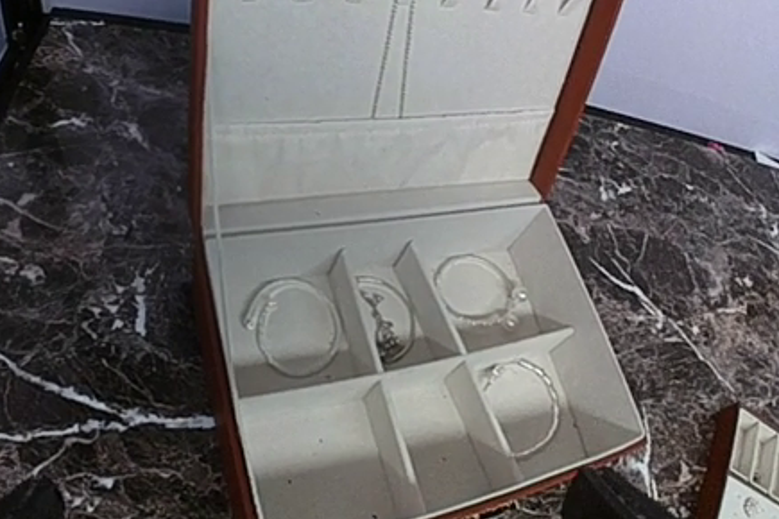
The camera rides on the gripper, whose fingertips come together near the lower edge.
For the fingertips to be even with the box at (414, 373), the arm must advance 19.8 centimeters.
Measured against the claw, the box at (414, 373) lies right.
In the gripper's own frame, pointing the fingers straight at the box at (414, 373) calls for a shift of 5.7 centimeters to the right and 13.8 centimeters down.
